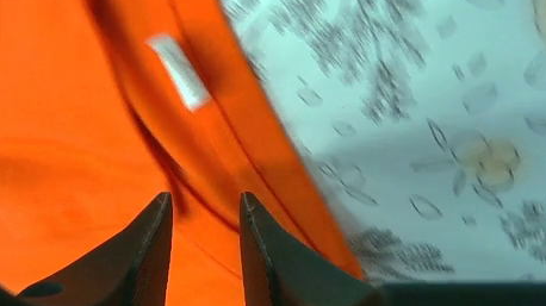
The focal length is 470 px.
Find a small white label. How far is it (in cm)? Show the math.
Position in the image: (193, 94)
Endpoints: (159, 34), (201, 106)
Apparent size = √((201 − 159)² + (106 − 34)²) = 83 px
Actual size ≈ 3.0 cm
Distance = focal length × actual size ÷ apparent size = 470 × 3.0 ÷ 83 = 17.0 cm
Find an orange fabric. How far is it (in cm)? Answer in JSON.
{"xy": [16, 122], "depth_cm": 24.8}
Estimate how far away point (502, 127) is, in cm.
12.3
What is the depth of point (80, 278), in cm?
8.0
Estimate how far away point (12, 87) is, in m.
0.24
